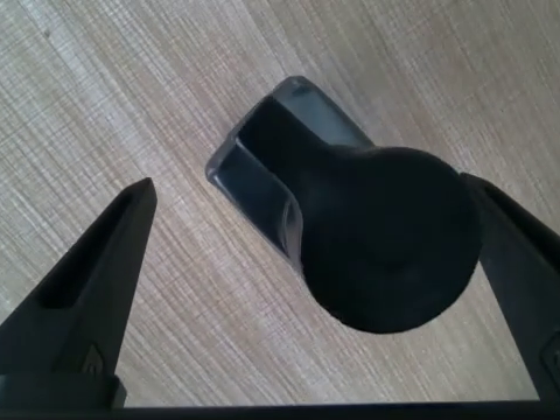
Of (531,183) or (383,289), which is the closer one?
(383,289)

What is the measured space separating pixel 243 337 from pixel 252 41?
0.148 m

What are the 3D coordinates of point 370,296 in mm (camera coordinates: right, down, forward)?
(16, 15, 66)

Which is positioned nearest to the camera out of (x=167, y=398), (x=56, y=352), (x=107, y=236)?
(x=56, y=352)

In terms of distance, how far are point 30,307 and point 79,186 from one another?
11.9 cm

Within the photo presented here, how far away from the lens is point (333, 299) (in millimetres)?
66

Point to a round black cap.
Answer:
[368,233]

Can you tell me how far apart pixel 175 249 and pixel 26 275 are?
0.072 metres

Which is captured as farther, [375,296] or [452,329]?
[452,329]

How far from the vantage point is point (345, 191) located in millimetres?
65

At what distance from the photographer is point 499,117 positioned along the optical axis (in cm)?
20.0

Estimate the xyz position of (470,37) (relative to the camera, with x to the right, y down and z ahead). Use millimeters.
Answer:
(96, -86, 191)

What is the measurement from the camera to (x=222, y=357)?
0.200 metres

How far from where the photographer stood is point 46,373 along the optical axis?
0.196 feet

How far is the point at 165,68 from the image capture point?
6.83 inches

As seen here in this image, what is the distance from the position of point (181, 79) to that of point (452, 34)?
13.5cm

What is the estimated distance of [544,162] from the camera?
0.682 ft

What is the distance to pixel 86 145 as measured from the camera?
174 mm
